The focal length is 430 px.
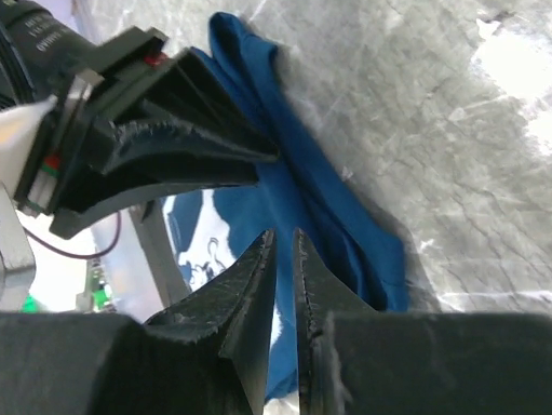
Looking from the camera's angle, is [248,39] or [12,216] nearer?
[12,216]

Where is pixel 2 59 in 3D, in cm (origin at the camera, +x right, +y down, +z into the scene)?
(-11.3, -6.1, 17.7)

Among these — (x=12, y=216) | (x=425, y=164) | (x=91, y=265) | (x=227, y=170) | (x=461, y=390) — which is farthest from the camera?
(x=91, y=265)

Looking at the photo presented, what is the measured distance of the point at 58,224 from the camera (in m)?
0.190

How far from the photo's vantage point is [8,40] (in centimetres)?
17.7

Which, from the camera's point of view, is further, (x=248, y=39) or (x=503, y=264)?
(x=248, y=39)

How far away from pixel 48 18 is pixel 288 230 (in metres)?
0.157

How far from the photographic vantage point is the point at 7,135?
153 millimetres

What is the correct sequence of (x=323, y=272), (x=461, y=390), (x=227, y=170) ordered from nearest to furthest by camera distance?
(x=461, y=390) → (x=323, y=272) → (x=227, y=170)

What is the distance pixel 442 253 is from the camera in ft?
0.633

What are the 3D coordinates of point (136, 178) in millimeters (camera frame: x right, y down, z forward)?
(-68, -14, 213)

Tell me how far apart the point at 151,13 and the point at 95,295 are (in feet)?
2.659

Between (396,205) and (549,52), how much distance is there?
0.096 m

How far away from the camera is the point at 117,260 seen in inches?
31.37

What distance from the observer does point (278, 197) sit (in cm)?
25.2

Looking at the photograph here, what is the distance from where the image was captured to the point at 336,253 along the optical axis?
24.0 cm

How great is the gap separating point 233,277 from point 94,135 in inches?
3.80

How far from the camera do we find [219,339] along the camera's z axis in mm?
76

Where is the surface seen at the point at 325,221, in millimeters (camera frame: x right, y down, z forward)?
(29, 8, 245)

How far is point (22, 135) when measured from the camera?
6.17 inches

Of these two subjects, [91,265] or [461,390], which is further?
[91,265]

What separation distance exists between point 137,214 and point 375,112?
0.470 metres

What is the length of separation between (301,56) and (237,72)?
0.178 feet
